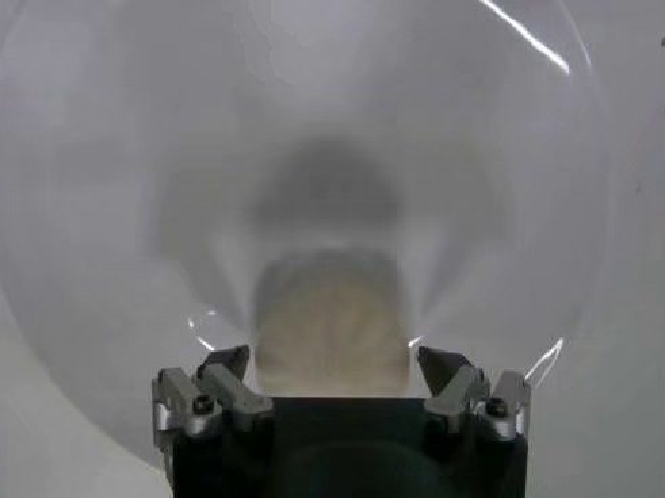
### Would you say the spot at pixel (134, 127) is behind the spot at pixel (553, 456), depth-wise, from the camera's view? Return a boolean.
False

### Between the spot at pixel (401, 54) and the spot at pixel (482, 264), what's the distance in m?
Approximately 0.125 m

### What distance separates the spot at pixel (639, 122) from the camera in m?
Approximately 0.269 m

